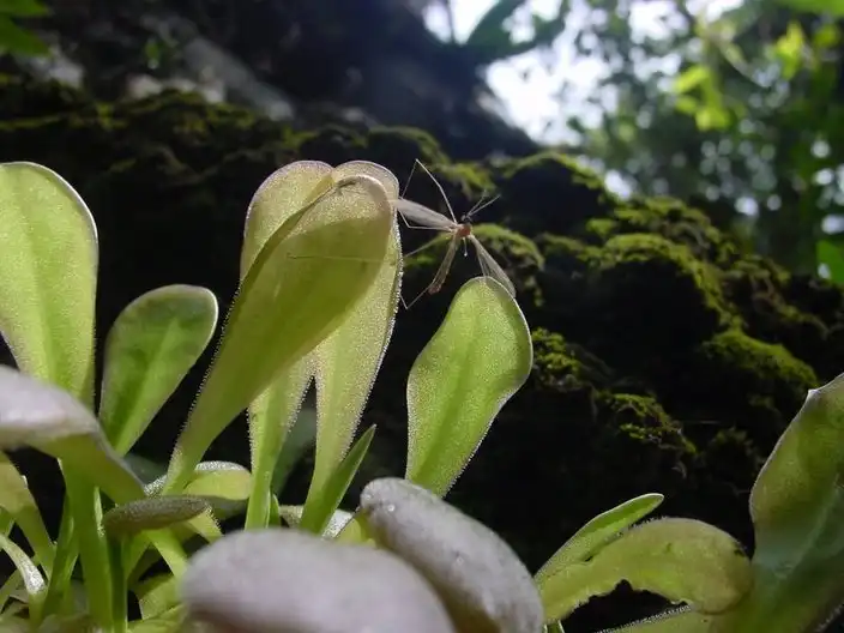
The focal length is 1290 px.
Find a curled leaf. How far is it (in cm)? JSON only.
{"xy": [658, 568], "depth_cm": 20.1}
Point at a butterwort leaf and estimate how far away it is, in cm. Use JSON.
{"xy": [288, 306], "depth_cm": 21.8}
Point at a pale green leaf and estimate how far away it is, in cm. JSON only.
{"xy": [350, 362], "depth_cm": 23.1}
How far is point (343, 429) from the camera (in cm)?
22.9
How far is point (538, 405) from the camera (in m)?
0.279
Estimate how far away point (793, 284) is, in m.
0.344
